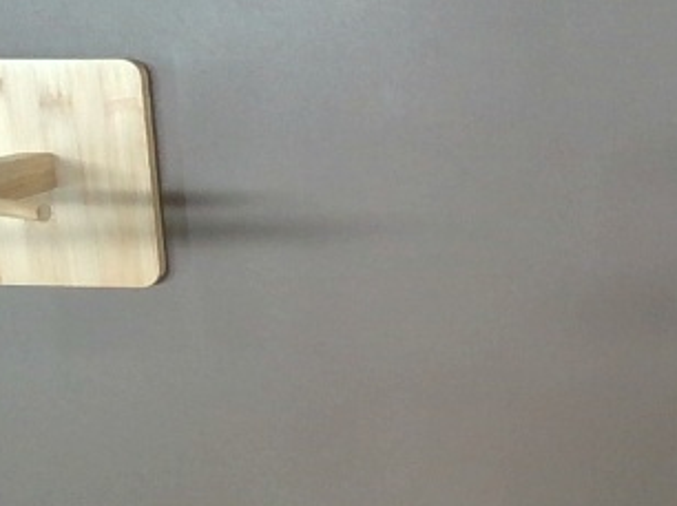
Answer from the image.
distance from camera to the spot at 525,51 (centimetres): 56.7
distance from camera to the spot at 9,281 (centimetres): 67.2
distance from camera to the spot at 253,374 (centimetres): 66.2
